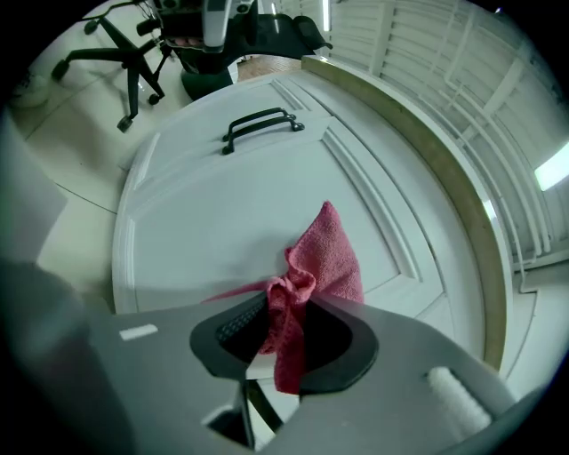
Out of the spot at (400,260) and the spot at (316,136), which one is the farther away? Answer in a sentence.
The more distant is the spot at (316,136).
What depth would a depth sensor at the camera report for the spot at (179,185)? Tell me briefly.
Roughly 167 mm.
What depth would a depth sensor at the camera report for the spot at (188,205)? Tell me briefly.
153 mm from the camera.
Estimate how far from the lens the spot at (300,179) is. Answer in a sentence.
Its depth is about 148 mm.
Check whether the distance from the camera to the spot at (204,186) is below 70 mm. Reply YES or NO.
NO
Please report the distance between the lens and the spot at (321,288). Tell me briefly.
Approximately 108 mm.
Estimate the distance that separates the spot at (300,179) and the spot at (179,185). Tell me briefly.
About 180 mm, straight-line.
